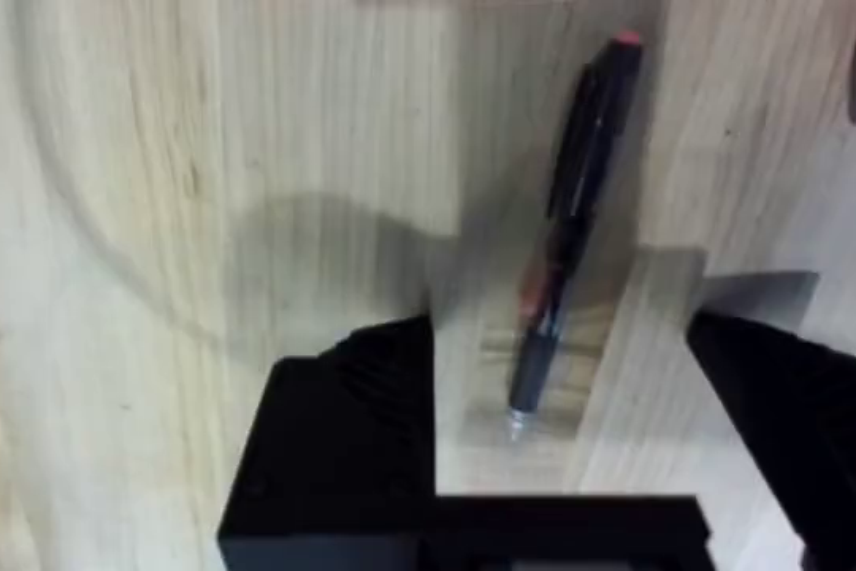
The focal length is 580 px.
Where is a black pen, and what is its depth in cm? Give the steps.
Location: (573, 238)
Edge pixels: (508, 405), (622, 35)
Size in pixels = sqrt((622 - 508)**2 + (405 - 35)**2) = 387 px
True size ~ 13.0 cm
Distance from the camera = focal length * true size / size in pixels = 580 * 13.0 / 387 = 19.5 cm
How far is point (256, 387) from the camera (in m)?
0.221
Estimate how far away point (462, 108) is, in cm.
17.3
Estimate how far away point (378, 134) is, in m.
0.176
